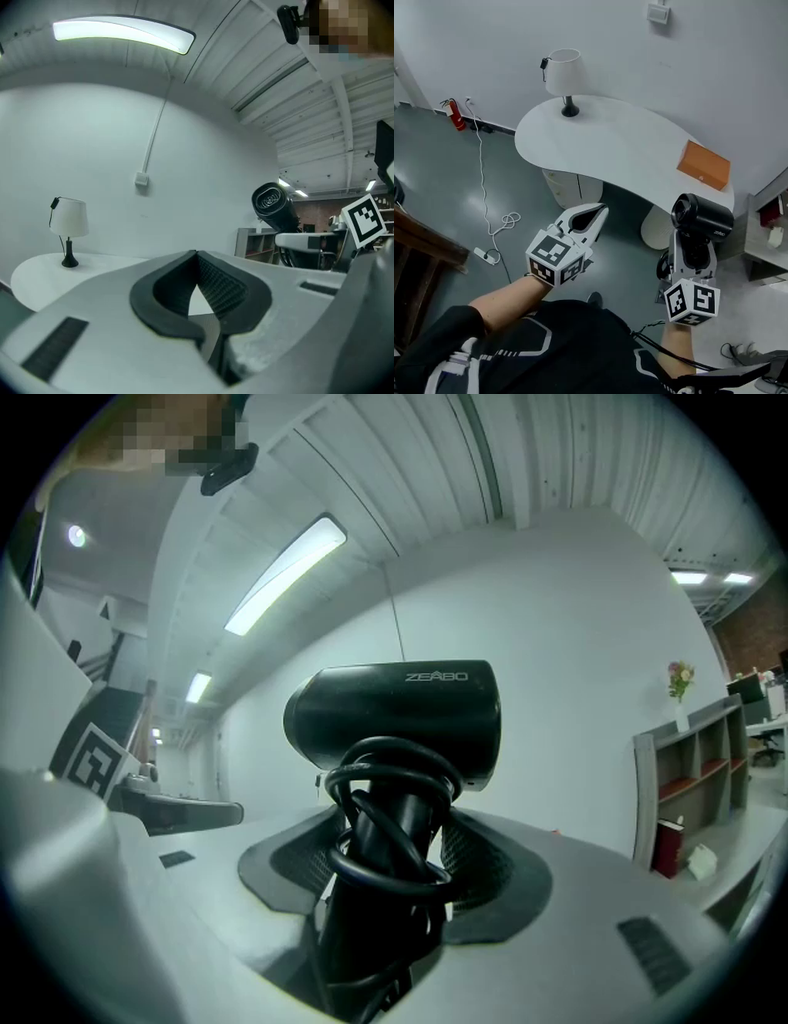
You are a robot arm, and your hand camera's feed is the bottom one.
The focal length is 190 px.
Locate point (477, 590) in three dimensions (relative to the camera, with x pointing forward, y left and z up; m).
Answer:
(0.856, -0.441, 0.654)

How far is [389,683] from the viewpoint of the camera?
99 millimetres

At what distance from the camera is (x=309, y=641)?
1.475 m

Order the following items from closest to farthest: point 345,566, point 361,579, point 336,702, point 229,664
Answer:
point 336,702 < point 345,566 < point 361,579 < point 229,664

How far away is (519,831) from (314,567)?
1691mm

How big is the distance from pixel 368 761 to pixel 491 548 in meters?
1.391

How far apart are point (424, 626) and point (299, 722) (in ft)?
3.331

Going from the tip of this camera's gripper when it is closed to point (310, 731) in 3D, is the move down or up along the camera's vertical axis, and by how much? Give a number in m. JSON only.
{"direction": "up", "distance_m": 0.042}

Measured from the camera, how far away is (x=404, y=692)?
0.314 feet

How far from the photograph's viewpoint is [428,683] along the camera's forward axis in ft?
0.312

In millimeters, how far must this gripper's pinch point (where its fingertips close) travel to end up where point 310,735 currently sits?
57

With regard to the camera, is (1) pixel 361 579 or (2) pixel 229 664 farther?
(2) pixel 229 664

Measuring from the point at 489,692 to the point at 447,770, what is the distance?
44mm

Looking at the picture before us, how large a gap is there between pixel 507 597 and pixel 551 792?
3.044ft

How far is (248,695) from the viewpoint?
1.993 metres

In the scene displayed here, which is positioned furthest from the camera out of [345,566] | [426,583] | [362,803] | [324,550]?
[345,566]

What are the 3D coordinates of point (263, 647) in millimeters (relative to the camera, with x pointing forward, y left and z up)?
(1847, 1552, 753)

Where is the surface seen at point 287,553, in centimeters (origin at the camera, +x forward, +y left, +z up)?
(71.9, 56.6, 82.9)

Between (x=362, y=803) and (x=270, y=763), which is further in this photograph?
(x=270, y=763)

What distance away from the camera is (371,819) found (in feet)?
0.251

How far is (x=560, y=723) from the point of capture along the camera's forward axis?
2.016 feet

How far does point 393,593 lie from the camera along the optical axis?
1.115m

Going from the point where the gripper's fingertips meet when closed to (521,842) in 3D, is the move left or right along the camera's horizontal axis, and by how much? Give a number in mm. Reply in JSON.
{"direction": "right", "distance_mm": 54}

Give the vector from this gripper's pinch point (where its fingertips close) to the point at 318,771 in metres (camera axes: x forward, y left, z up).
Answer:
(1.102, 0.531, -0.375)

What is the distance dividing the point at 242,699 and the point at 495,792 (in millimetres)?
2850

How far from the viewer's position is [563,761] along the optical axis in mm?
588

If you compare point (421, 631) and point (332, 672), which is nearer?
point (332, 672)
